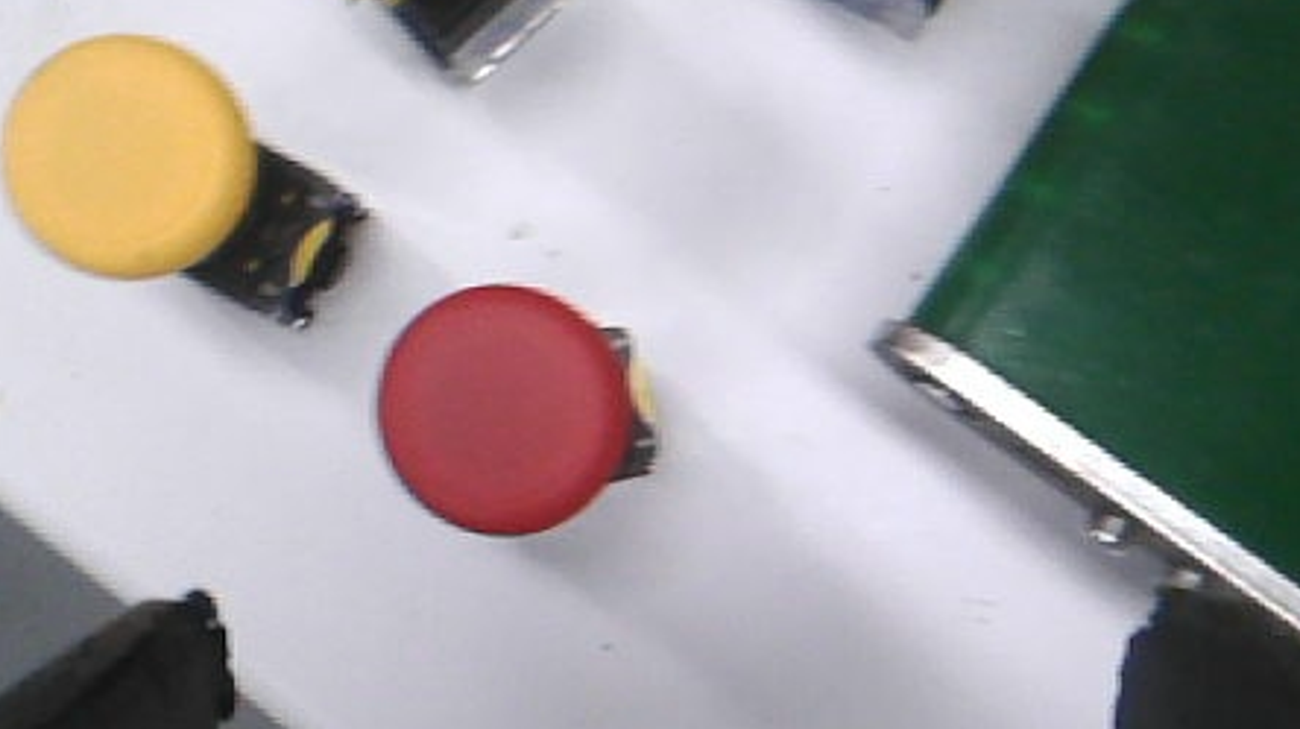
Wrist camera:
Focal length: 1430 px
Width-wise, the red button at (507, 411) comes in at 38 mm.
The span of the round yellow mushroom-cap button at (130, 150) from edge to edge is 37 mm.
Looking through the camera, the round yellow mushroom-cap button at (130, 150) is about 218 mm away.
